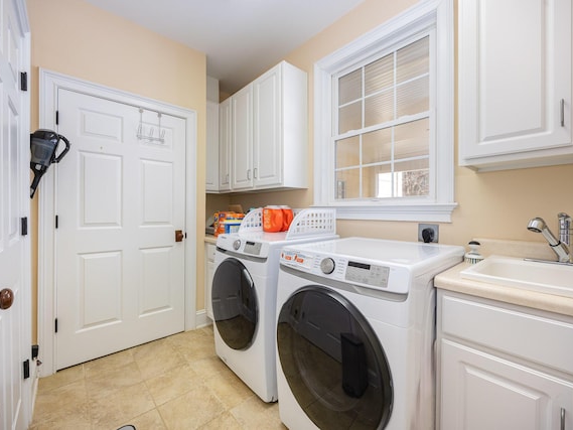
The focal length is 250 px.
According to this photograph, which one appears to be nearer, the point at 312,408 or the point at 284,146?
the point at 312,408

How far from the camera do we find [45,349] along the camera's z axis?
1.76 meters

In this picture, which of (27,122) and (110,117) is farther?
(110,117)

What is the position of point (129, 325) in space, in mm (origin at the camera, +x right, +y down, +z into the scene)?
(-1317, 928, 2127)

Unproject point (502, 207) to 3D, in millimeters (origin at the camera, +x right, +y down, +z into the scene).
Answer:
(1148, -38, 1363)

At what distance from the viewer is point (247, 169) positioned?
2.61 meters

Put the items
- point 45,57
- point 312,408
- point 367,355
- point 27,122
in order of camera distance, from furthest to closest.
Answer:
point 45,57 → point 27,122 → point 312,408 → point 367,355

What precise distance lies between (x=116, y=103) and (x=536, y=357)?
9.38 feet

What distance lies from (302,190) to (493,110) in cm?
155

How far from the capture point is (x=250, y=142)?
2560mm

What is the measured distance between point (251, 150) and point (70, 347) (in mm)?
2154

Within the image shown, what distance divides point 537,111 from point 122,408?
253cm

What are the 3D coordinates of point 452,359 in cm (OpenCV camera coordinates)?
(64, 55, 98)

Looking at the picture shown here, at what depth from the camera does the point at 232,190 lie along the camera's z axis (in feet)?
9.39

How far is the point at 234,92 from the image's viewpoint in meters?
3.39

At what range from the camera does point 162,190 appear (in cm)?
230

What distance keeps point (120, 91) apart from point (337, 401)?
2575mm

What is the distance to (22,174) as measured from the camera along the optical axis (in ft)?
4.42

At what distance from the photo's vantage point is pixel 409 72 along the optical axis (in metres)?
1.80

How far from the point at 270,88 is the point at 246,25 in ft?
1.71

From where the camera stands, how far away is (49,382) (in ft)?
5.57

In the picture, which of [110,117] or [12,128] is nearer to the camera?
[12,128]

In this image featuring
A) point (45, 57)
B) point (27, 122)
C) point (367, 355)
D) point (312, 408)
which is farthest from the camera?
point (45, 57)
